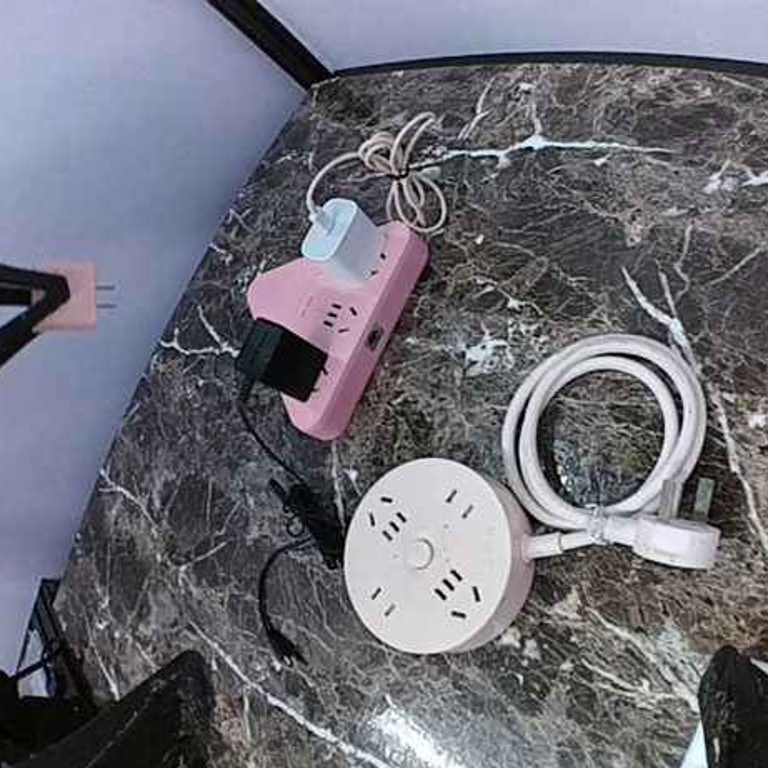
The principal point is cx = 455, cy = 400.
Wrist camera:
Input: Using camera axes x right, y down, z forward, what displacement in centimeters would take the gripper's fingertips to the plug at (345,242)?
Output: (-6.5, -14.6, 23.4)
